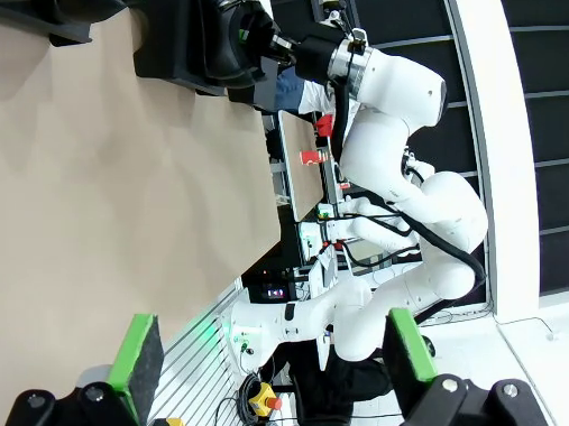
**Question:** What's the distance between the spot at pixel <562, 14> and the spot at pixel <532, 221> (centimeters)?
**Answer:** 240.0 cm

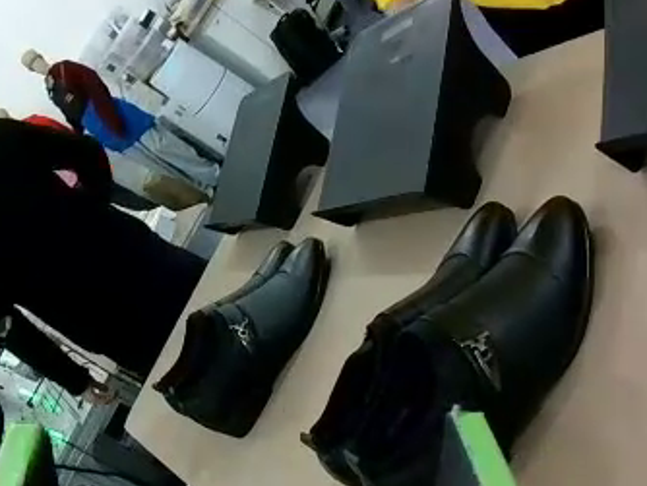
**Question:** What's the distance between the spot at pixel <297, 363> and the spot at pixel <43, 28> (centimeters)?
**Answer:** 464.0 cm

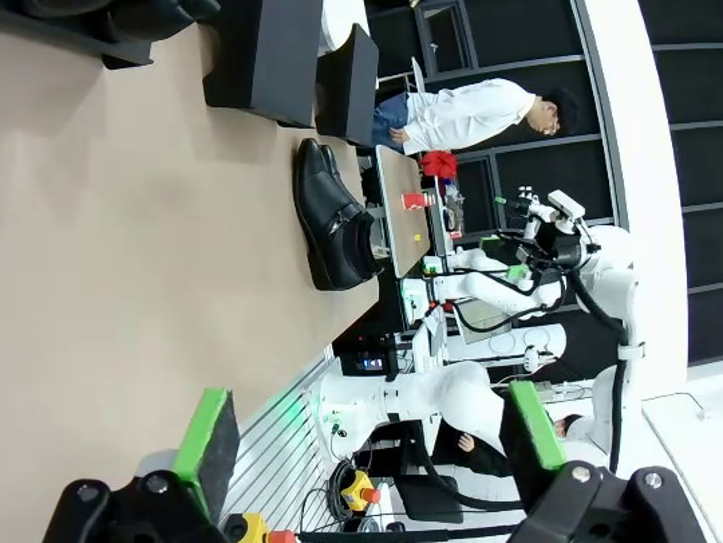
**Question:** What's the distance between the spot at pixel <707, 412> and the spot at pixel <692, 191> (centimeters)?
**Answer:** 198.7 cm

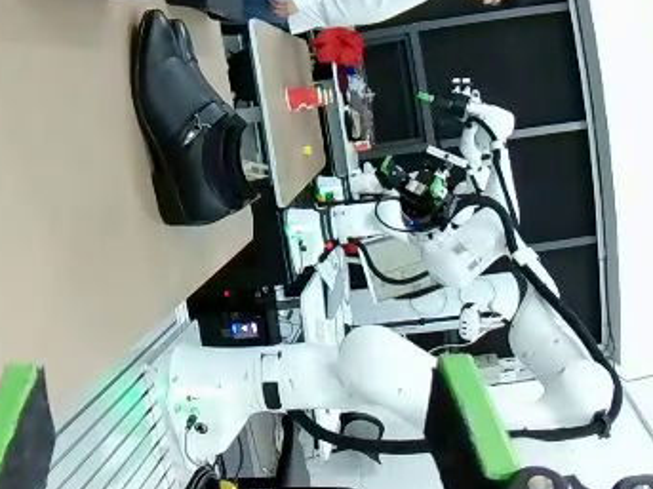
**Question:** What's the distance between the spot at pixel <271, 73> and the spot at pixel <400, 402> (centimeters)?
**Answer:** 143.9 cm

